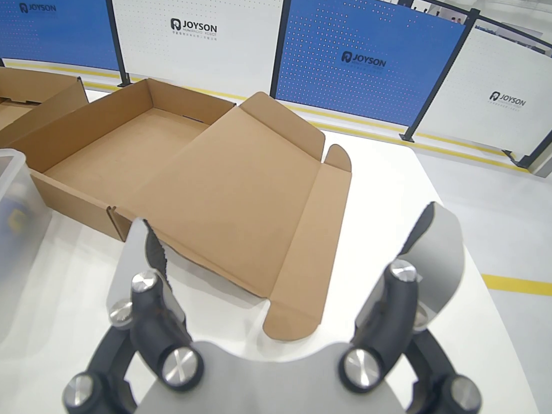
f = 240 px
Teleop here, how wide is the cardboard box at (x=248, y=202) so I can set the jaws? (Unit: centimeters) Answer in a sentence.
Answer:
For the cardboard box at (x=248, y=202), the width is 27.2 centimeters.
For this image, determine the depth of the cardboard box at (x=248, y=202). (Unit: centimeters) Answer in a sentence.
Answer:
In camera coordinates, the cardboard box at (x=248, y=202) has a depth of 34.5 centimeters.
